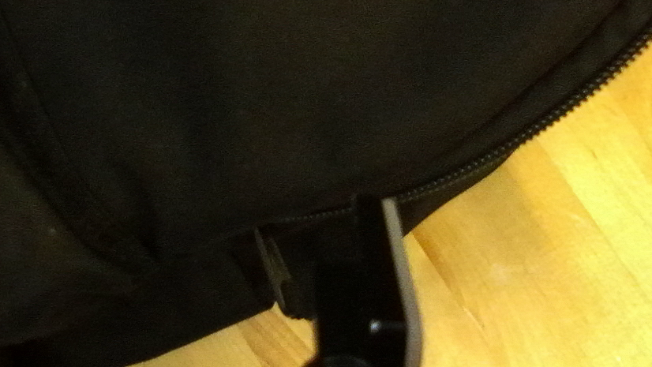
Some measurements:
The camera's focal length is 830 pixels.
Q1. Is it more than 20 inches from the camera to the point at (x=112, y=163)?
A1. no

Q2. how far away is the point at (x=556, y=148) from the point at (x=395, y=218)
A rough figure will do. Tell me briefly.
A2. Straight line: 7 inches.

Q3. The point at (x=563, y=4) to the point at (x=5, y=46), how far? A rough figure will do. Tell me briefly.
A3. I'd say 6 inches.

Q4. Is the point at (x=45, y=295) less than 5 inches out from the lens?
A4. no

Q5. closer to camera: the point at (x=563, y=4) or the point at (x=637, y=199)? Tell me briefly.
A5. The point at (x=563, y=4).

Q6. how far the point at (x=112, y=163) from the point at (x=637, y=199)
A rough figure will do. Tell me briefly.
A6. That's roughly 7 inches.

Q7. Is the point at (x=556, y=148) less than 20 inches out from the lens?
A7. yes

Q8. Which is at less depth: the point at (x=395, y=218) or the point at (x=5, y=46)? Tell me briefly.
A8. The point at (x=395, y=218) is closer.

